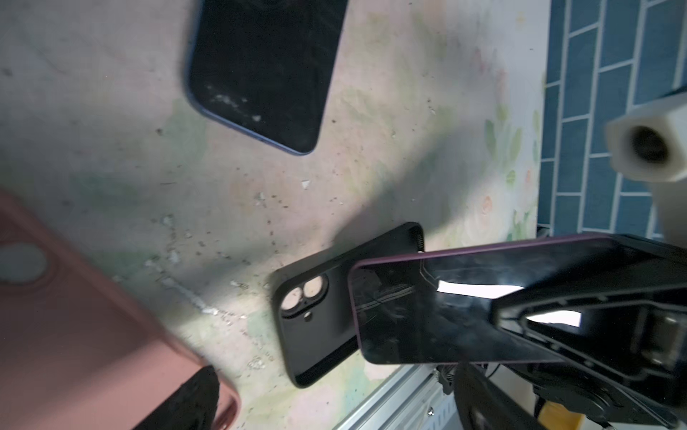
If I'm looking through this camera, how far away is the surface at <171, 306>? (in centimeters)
11.9 cm
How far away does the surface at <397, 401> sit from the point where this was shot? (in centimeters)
24.6 cm
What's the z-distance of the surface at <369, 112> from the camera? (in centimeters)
18.1 cm
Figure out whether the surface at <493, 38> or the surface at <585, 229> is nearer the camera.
The surface at <493, 38>
